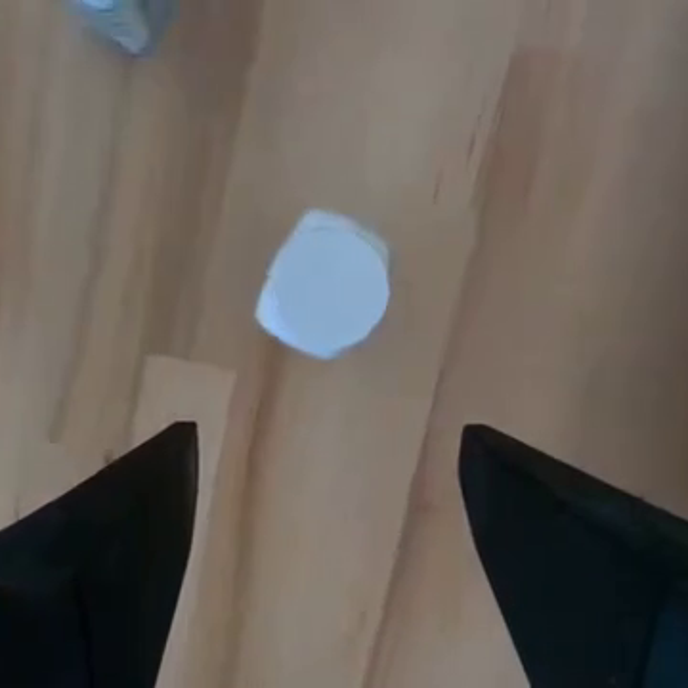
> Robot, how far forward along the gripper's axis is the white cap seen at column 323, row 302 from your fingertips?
3.8 inches
